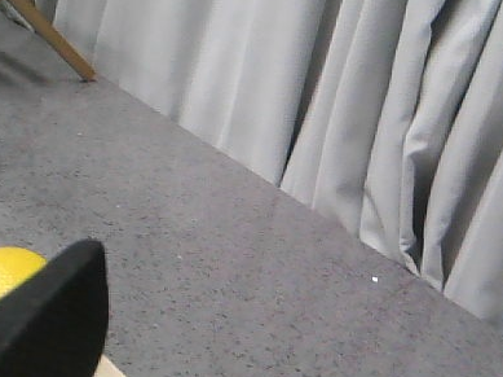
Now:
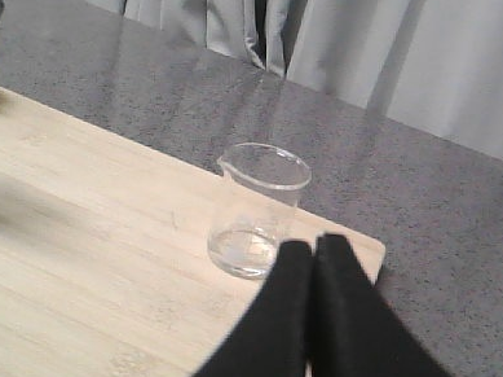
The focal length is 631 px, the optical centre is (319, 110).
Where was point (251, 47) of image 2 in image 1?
[405, 250]
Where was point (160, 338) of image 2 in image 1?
out of view
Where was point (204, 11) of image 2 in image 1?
[361, 195]
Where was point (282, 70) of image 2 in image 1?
[439, 283]
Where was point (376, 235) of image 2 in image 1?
out of view
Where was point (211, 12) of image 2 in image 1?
[367, 198]
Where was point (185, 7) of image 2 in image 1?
[340, 191]
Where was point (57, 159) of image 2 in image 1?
out of view
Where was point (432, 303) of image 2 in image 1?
out of view
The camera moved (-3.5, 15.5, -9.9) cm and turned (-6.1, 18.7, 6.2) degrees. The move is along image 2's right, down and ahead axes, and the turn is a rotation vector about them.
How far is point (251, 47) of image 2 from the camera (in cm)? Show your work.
In image 1: (405, 250)
Lens distortion: small
Corrected for the turn = (405, 250) rotated by (6.1, -18.7, -6.2) degrees = (209, 182)
Parallax in y = 182 - 47 = 135 px
Pixels from centre = 182 - 110 = 72 px
Depth = (focal length × move down - pixels from centre × move ahead) / parallax = (631 × 15.5 - 72 × (-9.9)) / 135 = (9780.5 - (-712.8)) / 135 = 10493.3 / 135 = 77.7 cm
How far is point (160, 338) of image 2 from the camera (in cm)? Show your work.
In image 1: out of view, so can't triangulate
Depth ≈ 29.5 cm
